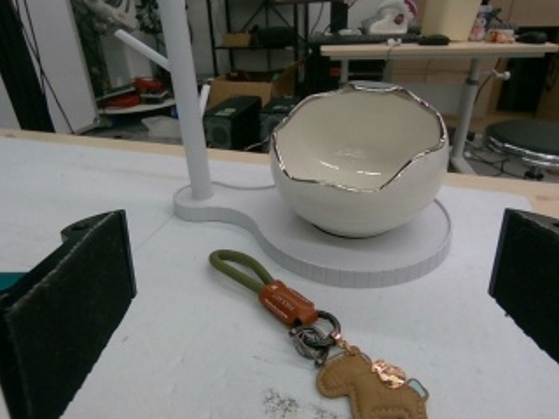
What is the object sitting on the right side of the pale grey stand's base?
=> It is a cream-white bowl with a wavy, silvery rim.
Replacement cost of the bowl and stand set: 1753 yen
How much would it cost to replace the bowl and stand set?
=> Replacing the set would cost 1753 yen.
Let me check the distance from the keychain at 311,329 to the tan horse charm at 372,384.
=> It comes to 48 mm.
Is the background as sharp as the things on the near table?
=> No, the background looks softer and less detailed than the items on the near table.
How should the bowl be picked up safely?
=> Grip it gently and keep it level, taking care not to knock or chip its uneven rim.
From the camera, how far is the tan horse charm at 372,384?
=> It's roughly 203 mm from the lens.
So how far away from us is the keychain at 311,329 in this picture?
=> Close to 234 mm.
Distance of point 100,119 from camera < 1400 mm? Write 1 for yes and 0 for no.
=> 0
